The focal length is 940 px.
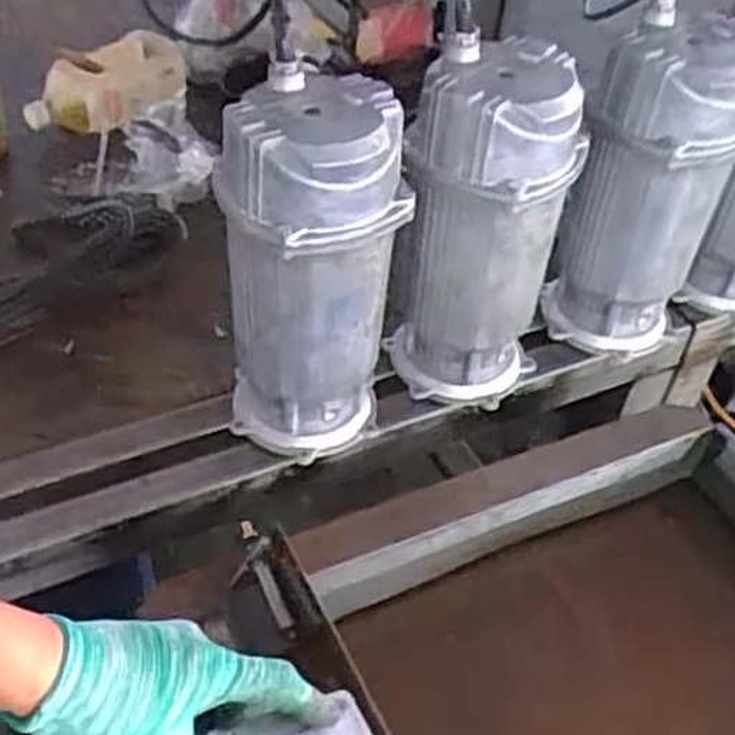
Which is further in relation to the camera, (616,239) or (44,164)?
(44,164)

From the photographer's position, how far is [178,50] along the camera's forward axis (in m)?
1.25

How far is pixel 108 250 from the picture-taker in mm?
1013

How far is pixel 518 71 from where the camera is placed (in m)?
0.72

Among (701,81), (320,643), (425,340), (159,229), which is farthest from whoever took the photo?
(159,229)

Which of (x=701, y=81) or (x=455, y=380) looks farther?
(x=455, y=380)

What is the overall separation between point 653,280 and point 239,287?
0.41 m

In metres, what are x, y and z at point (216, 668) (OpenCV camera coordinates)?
(-0.079, 0.158, 0.488)

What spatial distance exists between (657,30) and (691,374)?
41.3 centimetres

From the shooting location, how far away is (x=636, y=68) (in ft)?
2.48

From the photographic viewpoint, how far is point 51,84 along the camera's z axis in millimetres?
1192

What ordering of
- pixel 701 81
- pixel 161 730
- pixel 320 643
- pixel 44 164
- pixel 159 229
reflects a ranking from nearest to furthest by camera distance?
1. pixel 161 730
2. pixel 320 643
3. pixel 701 81
4. pixel 159 229
5. pixel 44 164

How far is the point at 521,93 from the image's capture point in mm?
713

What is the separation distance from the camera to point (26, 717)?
0.44 metres

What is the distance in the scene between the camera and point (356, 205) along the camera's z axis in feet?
2.17

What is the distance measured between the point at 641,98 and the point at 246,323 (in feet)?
1.19

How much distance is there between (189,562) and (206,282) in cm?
33.0

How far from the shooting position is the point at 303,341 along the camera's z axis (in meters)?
0.74

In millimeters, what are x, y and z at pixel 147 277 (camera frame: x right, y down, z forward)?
(-235, -96, 1001)

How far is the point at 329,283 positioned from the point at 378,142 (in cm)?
10.5

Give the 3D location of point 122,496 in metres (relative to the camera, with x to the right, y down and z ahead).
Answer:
(-0.205, 0.108, 0.780)

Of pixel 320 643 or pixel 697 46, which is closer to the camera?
pixel 320 643

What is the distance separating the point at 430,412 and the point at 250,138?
0.33 meters
